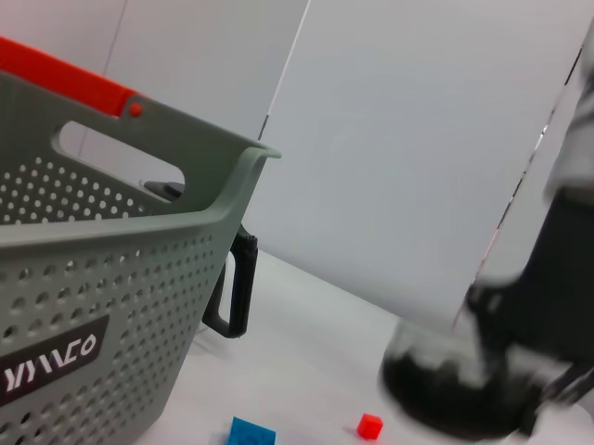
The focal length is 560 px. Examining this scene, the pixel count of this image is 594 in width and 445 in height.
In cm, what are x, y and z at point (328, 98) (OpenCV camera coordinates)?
(5.8, -20.3, 89.7)

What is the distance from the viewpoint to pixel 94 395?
25.1 cm

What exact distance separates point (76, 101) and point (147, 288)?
21.9 cm

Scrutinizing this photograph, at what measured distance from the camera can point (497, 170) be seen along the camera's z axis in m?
0.828

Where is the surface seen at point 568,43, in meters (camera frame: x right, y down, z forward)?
(0.379, -0.251, 0.782)

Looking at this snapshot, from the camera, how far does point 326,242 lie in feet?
3.029

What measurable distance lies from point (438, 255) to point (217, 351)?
1.525ft

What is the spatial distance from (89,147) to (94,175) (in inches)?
6.97

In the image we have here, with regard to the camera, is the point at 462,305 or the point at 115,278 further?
the point at 462,305

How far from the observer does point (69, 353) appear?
0.714 ft

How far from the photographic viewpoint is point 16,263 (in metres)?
0.169

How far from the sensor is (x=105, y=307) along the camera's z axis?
0.228 metres

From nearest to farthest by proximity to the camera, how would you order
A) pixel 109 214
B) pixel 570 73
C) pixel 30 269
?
pixel 30 269 < pixel 109 214 < pixel 570 73

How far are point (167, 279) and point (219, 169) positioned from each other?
0.128 m

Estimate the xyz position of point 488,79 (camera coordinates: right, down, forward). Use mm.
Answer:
(283, -212, 819)

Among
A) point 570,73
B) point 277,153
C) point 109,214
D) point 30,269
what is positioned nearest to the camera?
point 30,269

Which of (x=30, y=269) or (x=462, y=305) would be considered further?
(x=462, y=305)

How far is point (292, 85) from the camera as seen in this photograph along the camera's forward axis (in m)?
0.914

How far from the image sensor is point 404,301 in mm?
892

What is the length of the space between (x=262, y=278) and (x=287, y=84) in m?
0.329

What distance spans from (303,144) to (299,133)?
0.064 ft

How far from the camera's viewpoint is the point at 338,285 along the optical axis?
3.034ft

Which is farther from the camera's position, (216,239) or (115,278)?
(216,239)
